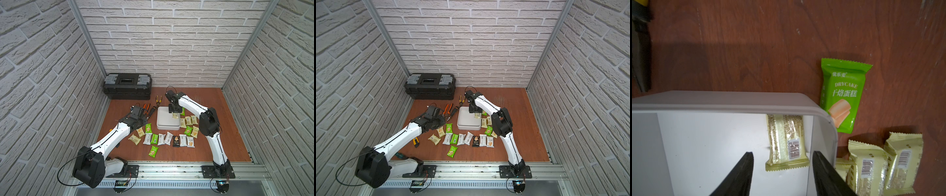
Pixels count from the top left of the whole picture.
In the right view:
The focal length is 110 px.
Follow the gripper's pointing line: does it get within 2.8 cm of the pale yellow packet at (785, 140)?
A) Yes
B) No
A
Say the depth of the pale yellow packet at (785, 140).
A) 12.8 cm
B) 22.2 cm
A
